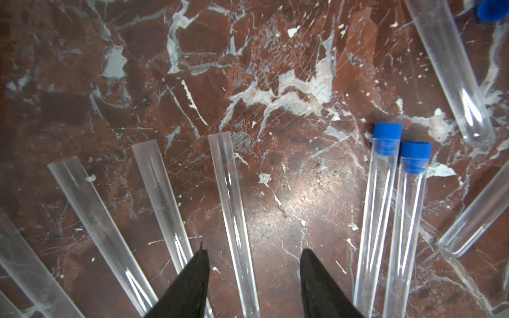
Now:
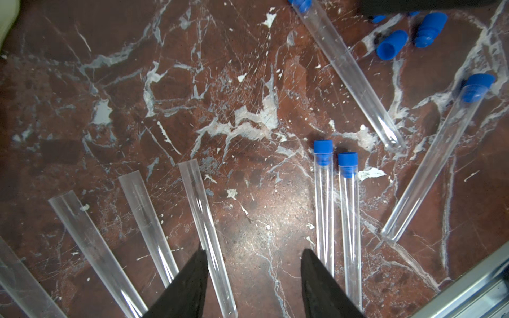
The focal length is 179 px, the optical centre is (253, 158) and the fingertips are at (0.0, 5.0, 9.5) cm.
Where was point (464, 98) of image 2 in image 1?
out of view
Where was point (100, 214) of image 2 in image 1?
[108, 188]
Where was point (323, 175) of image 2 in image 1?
[379, 168]
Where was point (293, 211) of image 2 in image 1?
[335, 207]
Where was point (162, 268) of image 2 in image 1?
[176, 256]
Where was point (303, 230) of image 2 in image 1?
[344, 231]
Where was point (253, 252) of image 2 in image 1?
[282, 249]
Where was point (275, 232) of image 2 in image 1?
[311, 229]
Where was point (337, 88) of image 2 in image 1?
[415, 57]
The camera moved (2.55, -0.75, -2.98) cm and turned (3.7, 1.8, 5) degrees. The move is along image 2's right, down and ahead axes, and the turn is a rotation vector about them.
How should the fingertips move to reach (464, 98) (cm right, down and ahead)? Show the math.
Same point in image 1: out of view, so can't triangulate
Depth ≈ 16.3 cm
Right of the camera ≈ 19.2 cm
Down from the camera ≈ -5.2 cm
From the fingertips = (right, down, depth) − fingertips = (19.2, -5.2, 16.3) − (0.0, 5.0, 9.5) = (19.2, -10.2, 6.8) cm
Between the fingers? no
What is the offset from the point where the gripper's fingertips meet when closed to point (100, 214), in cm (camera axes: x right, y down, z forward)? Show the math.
Same point in image 1: (108, 188)
Lens distortion: small
Without the rotation = (108, 188) rotated by (-3.7, -1.8, -5) degrees = (100, 214)
Shift in x = 100 − 100 = 0 px, too small to triangulate
Depth ≈ 15.7 cm
Right of the camera ≈ -13.5 cm
Down from the camera ≈ 4.7 cm
From the fingertips = (right, down, depth) − fingertips = (-13.5, 4.7, 15.7) − (0.0, 5.0, 9.5) = (-13.5, -0.3, 6.2) cm
Between the fingers? no
